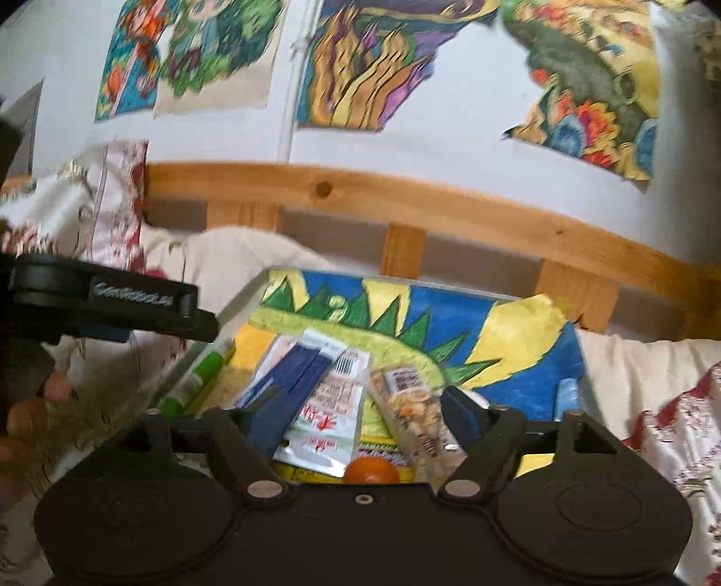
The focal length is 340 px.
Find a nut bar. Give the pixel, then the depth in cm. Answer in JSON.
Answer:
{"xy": [410, 401], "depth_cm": 22.4}

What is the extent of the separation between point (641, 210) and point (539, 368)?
1.001ft

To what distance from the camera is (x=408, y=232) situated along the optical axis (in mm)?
382

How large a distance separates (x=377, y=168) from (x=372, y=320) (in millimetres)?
211

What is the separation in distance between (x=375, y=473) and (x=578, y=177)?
1.427ft

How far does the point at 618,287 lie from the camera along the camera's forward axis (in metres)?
0.334

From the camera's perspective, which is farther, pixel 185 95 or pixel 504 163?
pixel 185 95

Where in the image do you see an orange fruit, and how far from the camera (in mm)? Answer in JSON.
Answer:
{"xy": [372, 471], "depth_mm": 180}

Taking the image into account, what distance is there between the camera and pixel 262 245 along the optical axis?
40.6 cm

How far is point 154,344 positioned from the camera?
27.7 cm

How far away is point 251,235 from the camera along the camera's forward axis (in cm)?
41.0

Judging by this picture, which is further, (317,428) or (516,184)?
(516,184)

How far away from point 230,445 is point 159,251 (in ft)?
1.249

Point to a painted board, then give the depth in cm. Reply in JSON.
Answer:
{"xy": [518, 343], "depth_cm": 33.4}

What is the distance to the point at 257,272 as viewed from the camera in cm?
39.3

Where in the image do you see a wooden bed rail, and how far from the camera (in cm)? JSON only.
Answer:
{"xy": [406, 199], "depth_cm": 36.7}

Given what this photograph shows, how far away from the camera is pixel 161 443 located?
0.215 feet

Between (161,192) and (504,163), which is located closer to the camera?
(504,163)

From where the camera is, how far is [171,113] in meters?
0.455

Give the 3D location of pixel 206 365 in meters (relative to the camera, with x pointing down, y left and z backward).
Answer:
(0.048, 0.138, -0.269)

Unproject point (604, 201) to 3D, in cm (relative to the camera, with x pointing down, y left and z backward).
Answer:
(-15.1, -33.1, -36.1)

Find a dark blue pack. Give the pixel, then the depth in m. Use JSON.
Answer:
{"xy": [293, 374], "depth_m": 0.258}
